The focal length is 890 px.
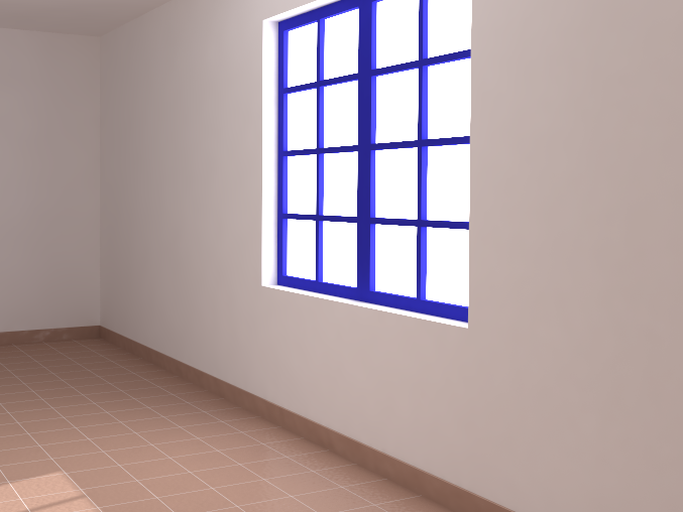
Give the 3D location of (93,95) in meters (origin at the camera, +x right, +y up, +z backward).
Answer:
(-2.05, 1.33, -7.26)

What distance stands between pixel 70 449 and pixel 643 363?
8.87 feet

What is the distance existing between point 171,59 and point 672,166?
405 centimetres

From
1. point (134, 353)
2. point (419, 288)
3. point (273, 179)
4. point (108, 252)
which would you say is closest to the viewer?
point (419, 288)

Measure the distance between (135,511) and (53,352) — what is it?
11.8 ft

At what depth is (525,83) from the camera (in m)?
3.09

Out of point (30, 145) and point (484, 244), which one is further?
point (30, 145)

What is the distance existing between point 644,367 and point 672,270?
1.02ft

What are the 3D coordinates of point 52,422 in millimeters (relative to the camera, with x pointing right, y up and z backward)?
(-1514, -875, -4671)

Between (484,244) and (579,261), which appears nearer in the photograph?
(579,261)

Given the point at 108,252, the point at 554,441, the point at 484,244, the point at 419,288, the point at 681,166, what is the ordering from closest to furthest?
the point at 681,166
the point at 554,441
the point at 484,244
the point at 419,288
the point at 108,252

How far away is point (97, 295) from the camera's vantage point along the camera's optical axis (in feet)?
24.3

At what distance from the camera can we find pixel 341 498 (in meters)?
3.60

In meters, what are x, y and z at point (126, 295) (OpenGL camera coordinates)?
(-1.65, -0.31, -6.81)

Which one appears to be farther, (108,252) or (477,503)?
(108,252)

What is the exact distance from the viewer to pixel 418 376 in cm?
367

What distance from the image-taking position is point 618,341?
2.79 m

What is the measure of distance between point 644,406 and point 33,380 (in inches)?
164

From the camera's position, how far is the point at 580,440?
294cm

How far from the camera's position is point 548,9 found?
9.77 feet

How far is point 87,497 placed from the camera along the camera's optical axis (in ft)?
11.7

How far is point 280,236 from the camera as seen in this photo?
191 inches

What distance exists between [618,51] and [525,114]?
0.43 metres
